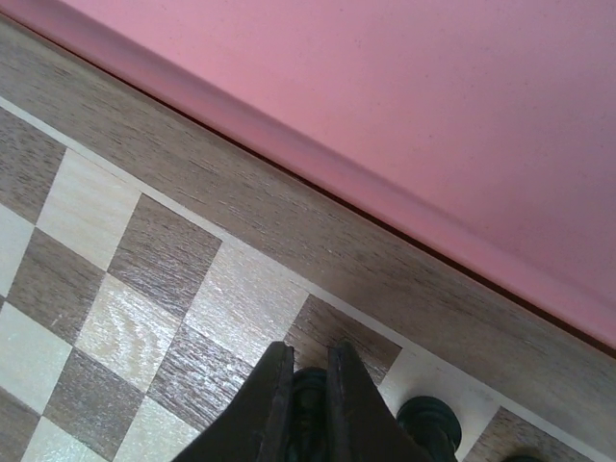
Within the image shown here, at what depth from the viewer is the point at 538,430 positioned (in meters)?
0.102

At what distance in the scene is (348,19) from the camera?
0.399ft

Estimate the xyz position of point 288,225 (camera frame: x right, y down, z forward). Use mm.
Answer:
(-6, -1, 110)

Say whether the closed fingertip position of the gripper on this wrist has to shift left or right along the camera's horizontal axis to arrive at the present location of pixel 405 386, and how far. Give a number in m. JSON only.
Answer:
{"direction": "right", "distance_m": 0.027}

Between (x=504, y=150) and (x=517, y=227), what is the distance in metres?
0.024

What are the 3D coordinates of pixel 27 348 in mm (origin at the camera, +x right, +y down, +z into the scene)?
(-99, 42, 131)

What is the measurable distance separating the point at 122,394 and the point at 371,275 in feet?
0.302

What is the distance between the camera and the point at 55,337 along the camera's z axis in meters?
0.128

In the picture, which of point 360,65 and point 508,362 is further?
point 360,65

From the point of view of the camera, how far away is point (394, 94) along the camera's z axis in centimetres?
12.1

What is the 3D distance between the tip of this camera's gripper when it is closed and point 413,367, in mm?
31

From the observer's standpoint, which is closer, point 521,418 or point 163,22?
point 521,418

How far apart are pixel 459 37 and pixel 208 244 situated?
101 millimetres

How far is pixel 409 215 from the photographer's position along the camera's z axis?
12.0cm

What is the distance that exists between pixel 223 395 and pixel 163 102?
0.318ft

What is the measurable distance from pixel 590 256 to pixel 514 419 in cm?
5.4

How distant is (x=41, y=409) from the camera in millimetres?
132

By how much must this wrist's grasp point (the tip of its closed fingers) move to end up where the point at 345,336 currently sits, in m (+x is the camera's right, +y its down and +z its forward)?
(0.010, -0.003, 0.015)

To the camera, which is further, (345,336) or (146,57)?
(146,57)

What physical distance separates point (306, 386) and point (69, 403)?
0.093 meters

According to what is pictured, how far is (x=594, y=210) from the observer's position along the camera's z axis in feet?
0.371

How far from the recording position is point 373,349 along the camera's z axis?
10.9 centimetres

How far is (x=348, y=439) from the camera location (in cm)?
5.3

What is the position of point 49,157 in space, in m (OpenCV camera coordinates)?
(-0.086, -0.024, 0.123)

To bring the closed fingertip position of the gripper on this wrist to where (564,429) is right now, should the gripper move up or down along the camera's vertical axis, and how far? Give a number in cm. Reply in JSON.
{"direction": "down", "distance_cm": 2.0}
